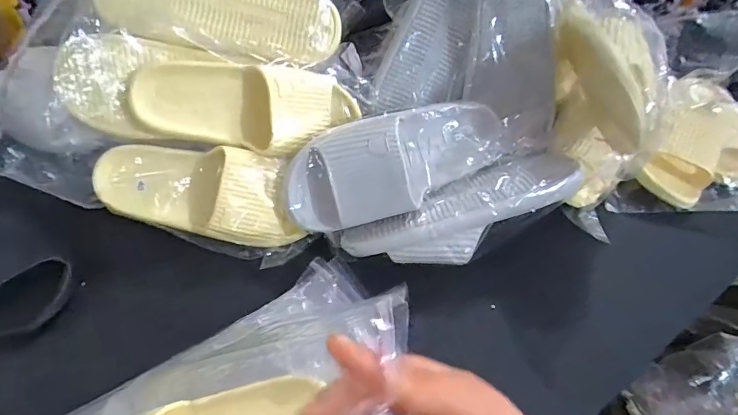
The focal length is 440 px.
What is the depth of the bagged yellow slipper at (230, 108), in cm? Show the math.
Opposite edges: (127, 100), (361, 115)
Actual span across the line of sight: about 26.7 cm
Apparent span = sqrt((361 - 127)^2 + (115 - 100)^2) = 234 px
Distance = focal length * actual span / apparent span = 440 * 26.7 / 234 = 50.2 cm
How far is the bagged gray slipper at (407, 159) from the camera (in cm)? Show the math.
Opposite edges: (285, 192), (503, 133)
Actual span across the line of sight: about 24.6 cm
Apparent span = sqrt((503 - 285)^2 + (192 - 133)^2) = 226 px
Distance = focal length * actual span / apparent span = 440 * 24.6 / 226 = 47.9 cm
